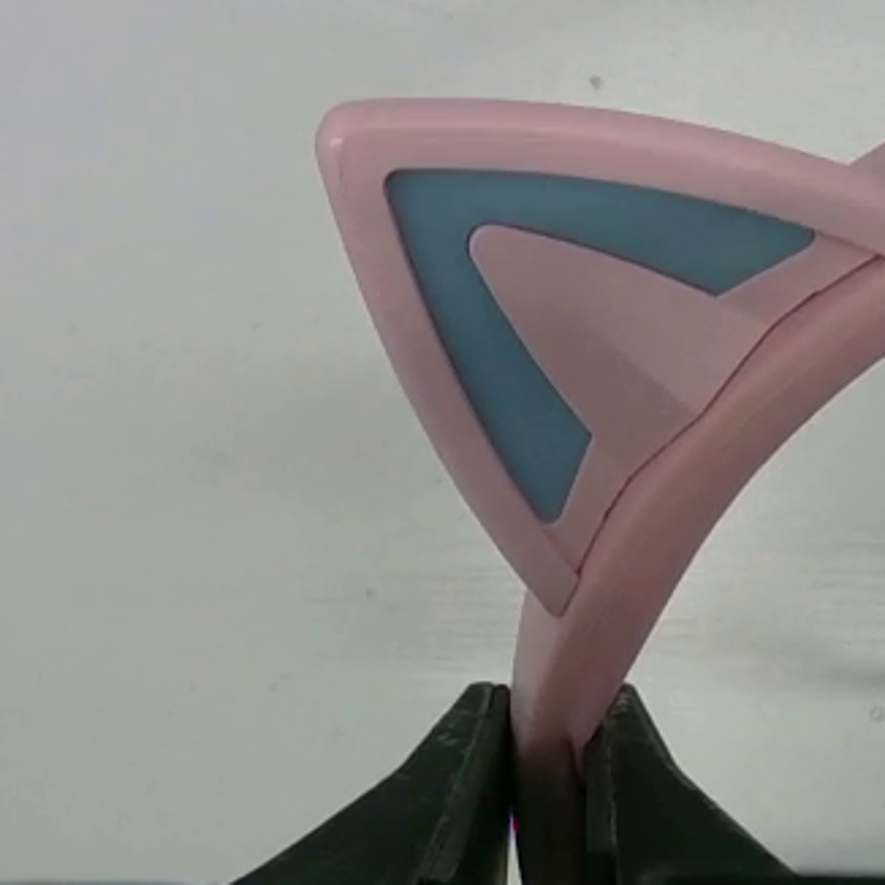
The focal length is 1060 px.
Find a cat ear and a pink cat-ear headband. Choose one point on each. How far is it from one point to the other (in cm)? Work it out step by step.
Cat ear: pixel (574, 267), depth: about 10.3 cm
Pink cat-ear headband: pixel (617, 302), depth: about 10.5 cm
Difference in the image plane: about 0.5 cm
Depth difference = 10.5 - 10.3 = 0.2 cm
Straight-line distance = sqrt(difference in the image plane^2 + depth difference^2) = sqrt(0.5^2 + 0.2^2) = 0.5 cm
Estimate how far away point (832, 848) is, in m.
0.314
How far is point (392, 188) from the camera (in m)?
0.099
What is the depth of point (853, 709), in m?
0.302
